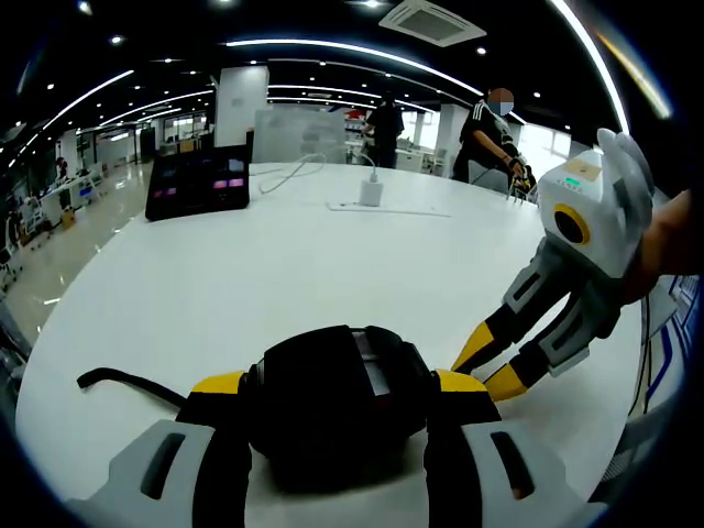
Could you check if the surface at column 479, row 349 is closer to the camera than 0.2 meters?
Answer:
Yes
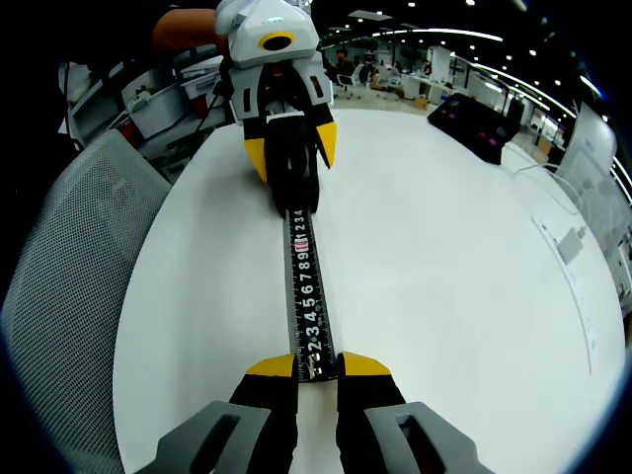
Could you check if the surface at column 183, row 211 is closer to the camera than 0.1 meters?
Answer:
No
